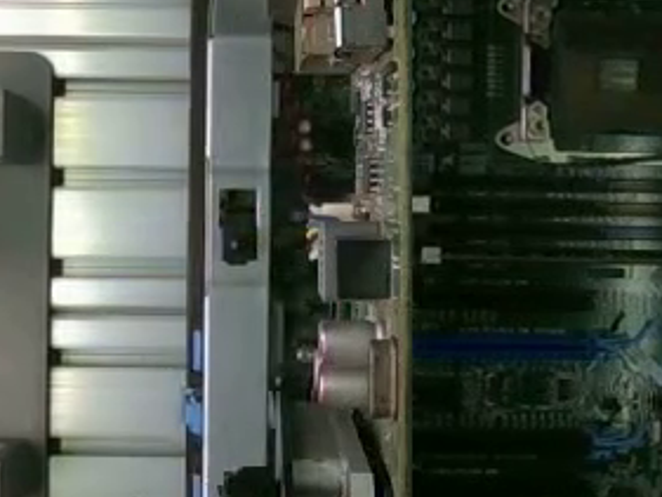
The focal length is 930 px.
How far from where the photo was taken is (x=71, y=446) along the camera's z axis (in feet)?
1.339

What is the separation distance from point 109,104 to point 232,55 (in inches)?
7.08

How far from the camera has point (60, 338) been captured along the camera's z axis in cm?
40.6

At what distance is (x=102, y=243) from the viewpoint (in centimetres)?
40.6

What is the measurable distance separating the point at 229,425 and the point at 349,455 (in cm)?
11.9

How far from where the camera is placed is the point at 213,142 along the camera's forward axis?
240 millimetres

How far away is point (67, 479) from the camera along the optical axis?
1.339ft

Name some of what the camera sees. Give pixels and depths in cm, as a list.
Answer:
- case wall (227, 78): 24.0 cm

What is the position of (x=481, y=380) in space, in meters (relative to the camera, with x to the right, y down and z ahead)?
(0.064, 0.056, 0.400)

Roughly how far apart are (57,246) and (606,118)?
0.243 meters

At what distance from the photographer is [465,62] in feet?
1.281

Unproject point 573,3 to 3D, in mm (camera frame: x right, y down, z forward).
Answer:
(102, -104, 397)

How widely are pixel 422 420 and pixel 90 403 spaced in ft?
0.478

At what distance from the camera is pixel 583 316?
401 mm

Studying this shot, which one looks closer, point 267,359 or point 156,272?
point 267,359

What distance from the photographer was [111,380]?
40.8 centimetres

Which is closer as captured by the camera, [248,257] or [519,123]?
[248,257]

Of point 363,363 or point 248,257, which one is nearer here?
point 363,363
